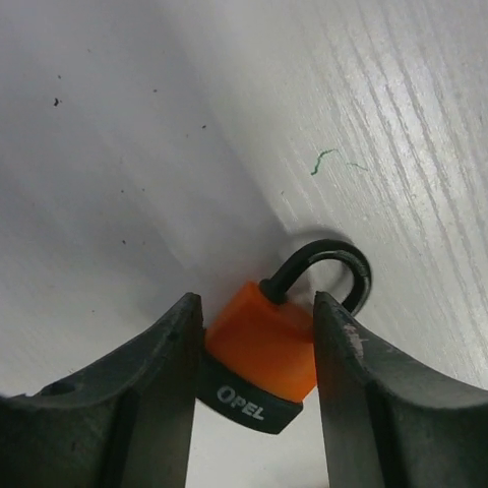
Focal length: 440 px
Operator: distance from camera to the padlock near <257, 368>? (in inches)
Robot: 5.7
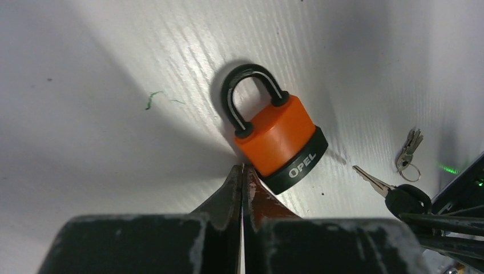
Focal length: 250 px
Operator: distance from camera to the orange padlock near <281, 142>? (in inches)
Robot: 5.1
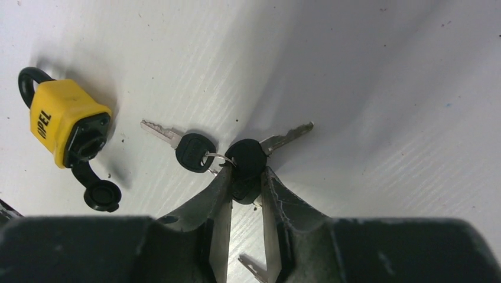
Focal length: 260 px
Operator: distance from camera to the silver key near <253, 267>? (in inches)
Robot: 7.2
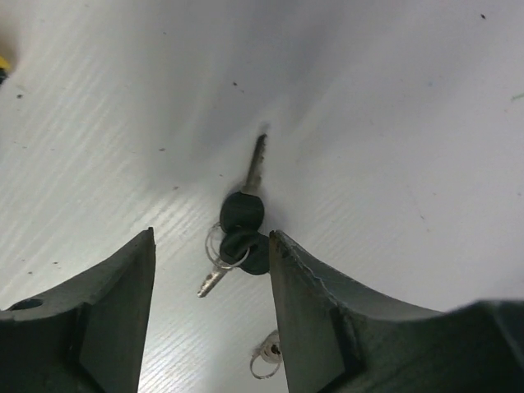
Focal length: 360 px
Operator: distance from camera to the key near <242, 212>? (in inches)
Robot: 7.1
